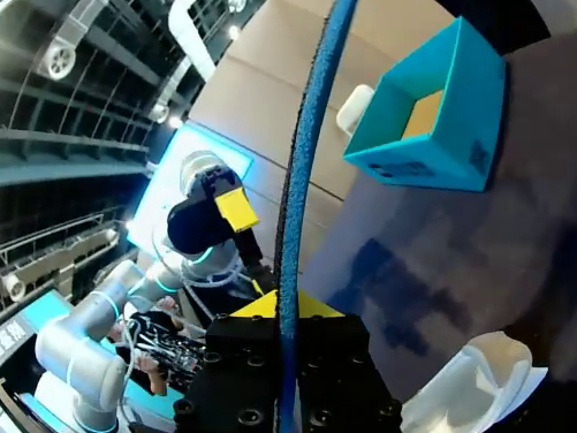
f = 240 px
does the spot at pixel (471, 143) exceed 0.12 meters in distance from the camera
Yes
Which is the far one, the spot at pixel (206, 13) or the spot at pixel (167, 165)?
spot at pixel (206, 13)
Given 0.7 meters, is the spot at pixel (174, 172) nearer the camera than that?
No
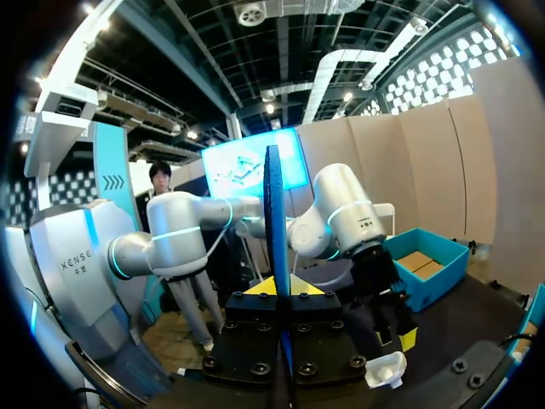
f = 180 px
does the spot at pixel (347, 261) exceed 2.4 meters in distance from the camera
No
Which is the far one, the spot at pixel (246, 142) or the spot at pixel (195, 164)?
spot at pixel (195, 164)
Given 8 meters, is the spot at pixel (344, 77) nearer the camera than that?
Yes
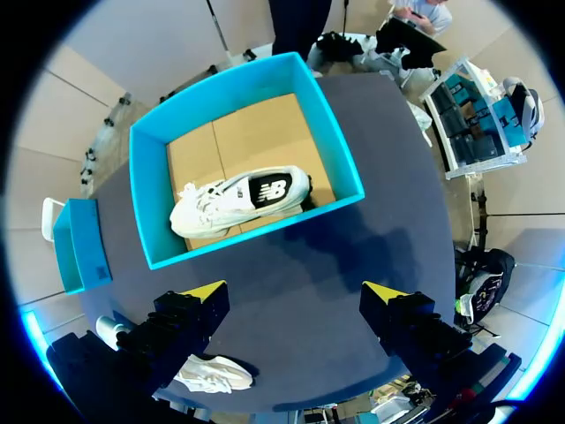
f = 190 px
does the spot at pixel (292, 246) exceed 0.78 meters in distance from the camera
No
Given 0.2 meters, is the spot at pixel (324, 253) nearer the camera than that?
No
